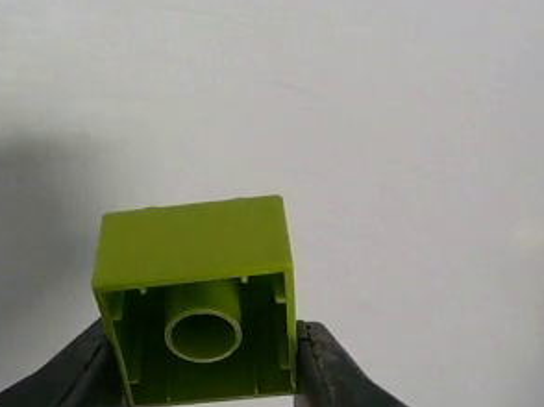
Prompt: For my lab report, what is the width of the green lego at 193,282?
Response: It's about 3 centimeters across.

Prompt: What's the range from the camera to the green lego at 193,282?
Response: I'd estimate 13 centimeters.

